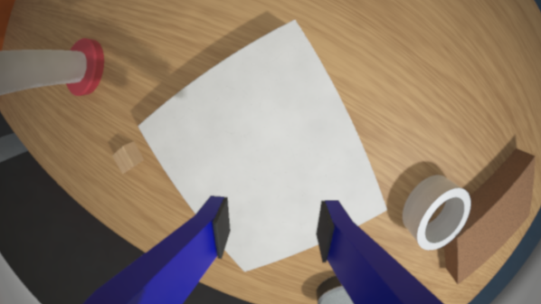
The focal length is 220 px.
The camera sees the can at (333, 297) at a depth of 278 mm.
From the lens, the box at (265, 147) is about 219 mm away.
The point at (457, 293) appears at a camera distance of 335 mm.
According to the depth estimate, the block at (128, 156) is 238 mm from the camera.
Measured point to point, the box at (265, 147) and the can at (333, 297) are 264 mm apart.
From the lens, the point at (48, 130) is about 267 mm away.
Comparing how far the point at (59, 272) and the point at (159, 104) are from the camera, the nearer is the point at (159, 104).
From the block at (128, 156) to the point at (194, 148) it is 105 mm.
